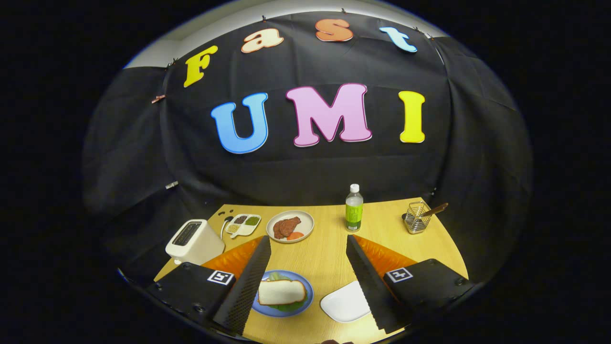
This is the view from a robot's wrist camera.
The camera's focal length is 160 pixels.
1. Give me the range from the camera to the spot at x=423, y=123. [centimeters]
57.1
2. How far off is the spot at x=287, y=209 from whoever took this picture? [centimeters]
76.9
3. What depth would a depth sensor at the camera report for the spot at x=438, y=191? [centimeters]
70.0
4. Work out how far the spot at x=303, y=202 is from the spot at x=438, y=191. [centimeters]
81.5
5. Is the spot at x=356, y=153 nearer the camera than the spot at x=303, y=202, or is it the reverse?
spot at x=356, y=153
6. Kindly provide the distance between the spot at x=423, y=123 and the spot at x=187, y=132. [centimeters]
130.4
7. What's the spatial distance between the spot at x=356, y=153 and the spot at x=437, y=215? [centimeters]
70.4
